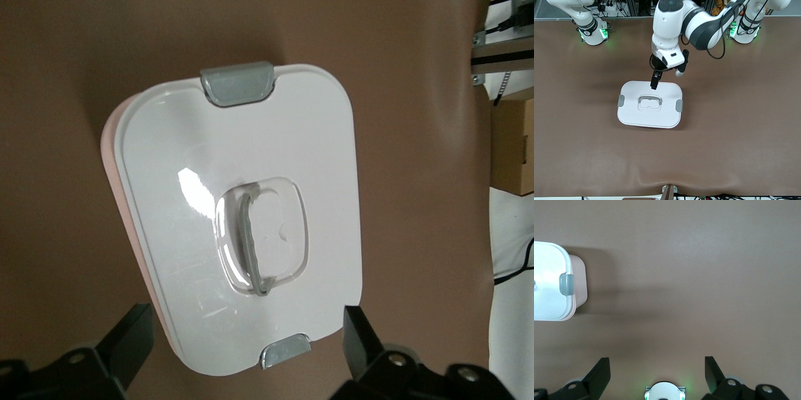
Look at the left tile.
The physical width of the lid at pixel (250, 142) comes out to 25 cm.
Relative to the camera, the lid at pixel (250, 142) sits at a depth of 32 cm.
